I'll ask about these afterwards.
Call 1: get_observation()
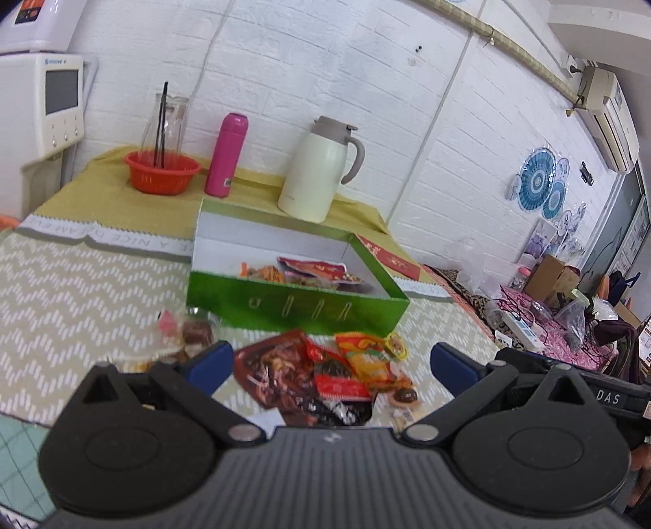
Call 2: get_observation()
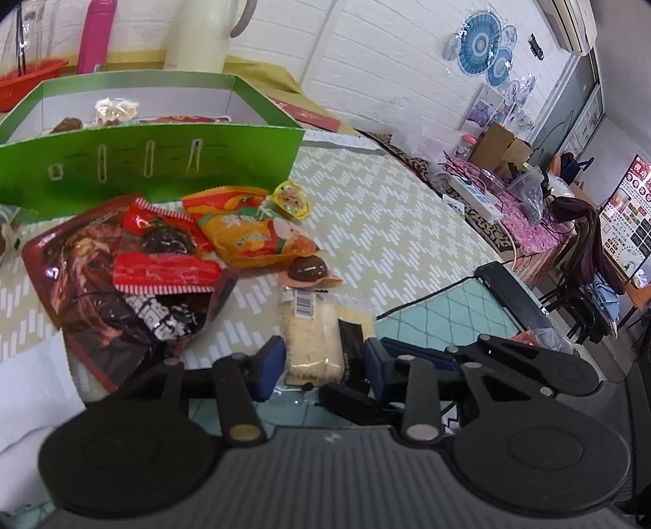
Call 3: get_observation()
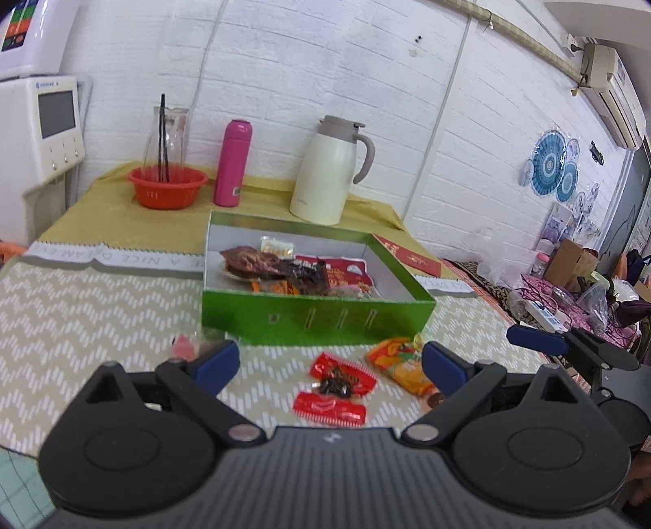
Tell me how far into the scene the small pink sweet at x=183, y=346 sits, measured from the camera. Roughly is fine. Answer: 10 in
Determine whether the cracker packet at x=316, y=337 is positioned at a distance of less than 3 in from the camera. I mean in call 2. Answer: no
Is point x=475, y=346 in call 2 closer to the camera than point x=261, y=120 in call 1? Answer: yes
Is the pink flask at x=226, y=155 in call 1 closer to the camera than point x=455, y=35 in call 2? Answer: yes
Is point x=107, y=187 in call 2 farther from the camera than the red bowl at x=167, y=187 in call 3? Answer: no
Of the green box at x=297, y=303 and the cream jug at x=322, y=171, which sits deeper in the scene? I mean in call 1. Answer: the cream jug
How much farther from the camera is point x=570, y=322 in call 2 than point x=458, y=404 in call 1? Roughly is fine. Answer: 57 in
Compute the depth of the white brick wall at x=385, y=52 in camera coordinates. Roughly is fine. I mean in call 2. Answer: 29 in
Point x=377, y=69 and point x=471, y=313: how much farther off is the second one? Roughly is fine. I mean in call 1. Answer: 5 in
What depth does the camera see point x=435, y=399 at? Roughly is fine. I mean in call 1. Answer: 13 in
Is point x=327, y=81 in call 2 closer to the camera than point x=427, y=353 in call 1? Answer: no
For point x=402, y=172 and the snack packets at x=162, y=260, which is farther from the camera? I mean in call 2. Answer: point x=402, y=172
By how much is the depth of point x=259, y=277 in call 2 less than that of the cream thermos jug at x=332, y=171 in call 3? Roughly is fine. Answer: 18 in
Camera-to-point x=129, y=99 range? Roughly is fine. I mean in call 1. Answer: 20 in
